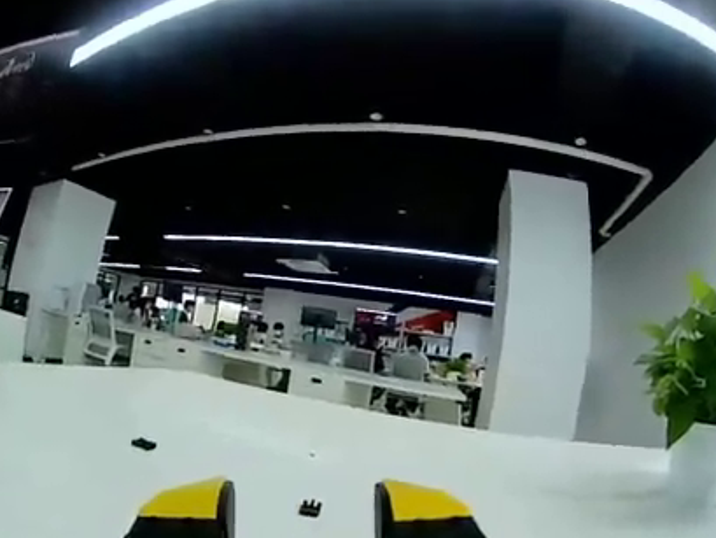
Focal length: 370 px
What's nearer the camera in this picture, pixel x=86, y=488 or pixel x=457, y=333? pixel x=86, y=488
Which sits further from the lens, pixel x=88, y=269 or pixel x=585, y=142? pixel x=88, y=269
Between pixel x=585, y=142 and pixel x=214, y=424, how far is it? 2.74 meters
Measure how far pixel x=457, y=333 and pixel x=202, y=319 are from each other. 3.26 meters
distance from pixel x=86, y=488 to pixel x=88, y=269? 4.80 meters
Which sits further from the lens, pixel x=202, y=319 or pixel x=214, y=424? pixel x=202, y=319
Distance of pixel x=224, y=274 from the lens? 4.51 meters
